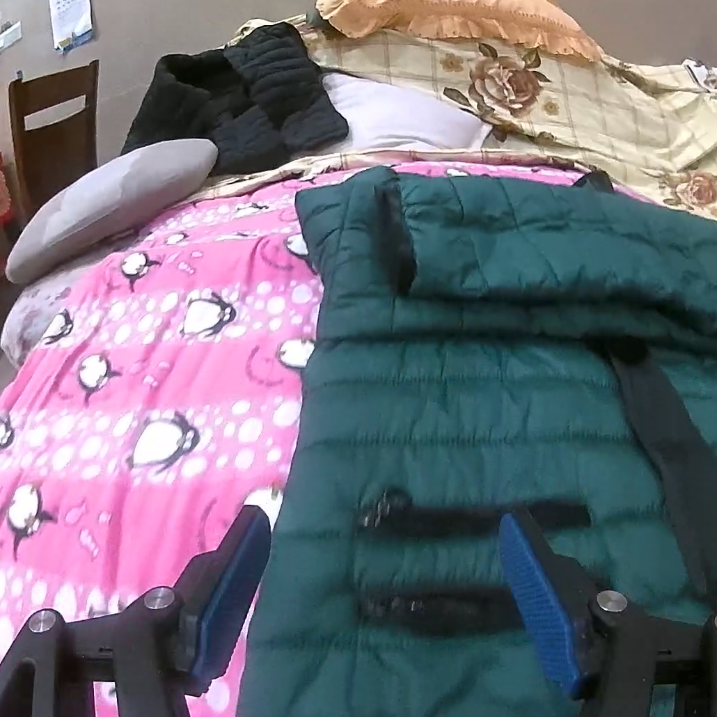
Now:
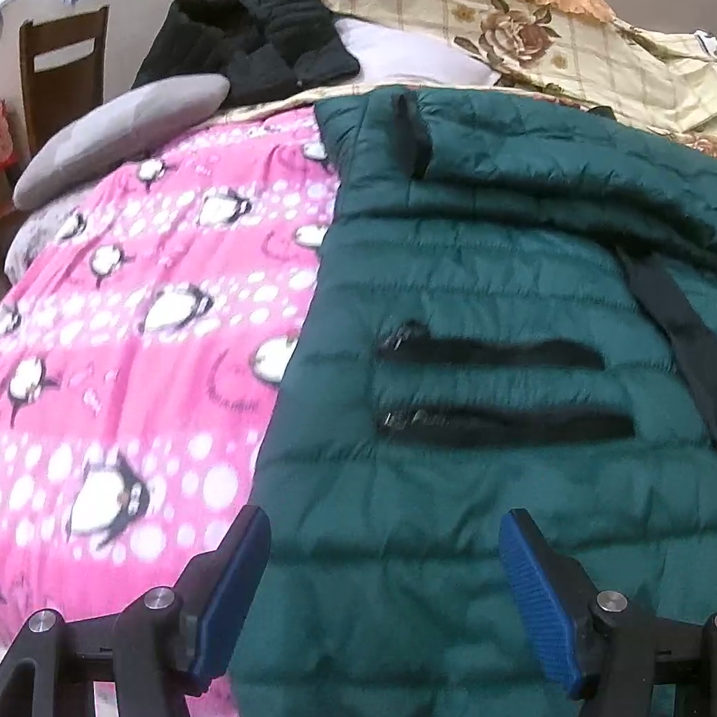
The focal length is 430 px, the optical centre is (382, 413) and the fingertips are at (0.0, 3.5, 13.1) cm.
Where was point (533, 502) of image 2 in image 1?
[502, 691]
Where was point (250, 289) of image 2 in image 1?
[235, 422]
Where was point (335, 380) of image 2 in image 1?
[318, 561]
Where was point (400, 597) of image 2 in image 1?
out of view
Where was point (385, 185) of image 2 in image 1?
[368, 304]
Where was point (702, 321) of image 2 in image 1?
[698, 434]
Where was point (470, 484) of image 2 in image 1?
[444, 675]
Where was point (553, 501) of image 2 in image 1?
[524, 688]
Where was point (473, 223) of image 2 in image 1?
[460, 344]
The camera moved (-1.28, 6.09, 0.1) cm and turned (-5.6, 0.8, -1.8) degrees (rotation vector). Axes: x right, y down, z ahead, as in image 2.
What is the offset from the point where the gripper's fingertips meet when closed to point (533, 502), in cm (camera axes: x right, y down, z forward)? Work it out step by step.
Same point in image 1: (502, 691)
Lens distortion: too large to triangulate
Depth by eye ≈ 14.2 cm
Right of the camera ≈ 5.3 cm
Down from the camera ≈ 3.1 cm
From the fingertips = (right, down, depth) − fingertips = (5.3, 3.1, 14.2) − (0.0, 3.5, 13.1) = (5.3, -0.4, 1.1) cm
Between the fingers? no
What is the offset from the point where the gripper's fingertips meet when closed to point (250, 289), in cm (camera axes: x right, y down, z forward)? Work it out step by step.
Same point in image 1: (235, 422)
Lens distortion: too large to triangulate
Depth by eye ≈ 27.5 cm
Right of the camera ≈ -9.1 cm
Down from the camera ≈ -8.5 cm
From the fingertips = (right, down, depth) − fingertips = (-9.1, -8.5, 27.5) − (0.0, 3.5, 13.1) = (-9.1, -12.0, 14.4) cm
Between the fingers? no
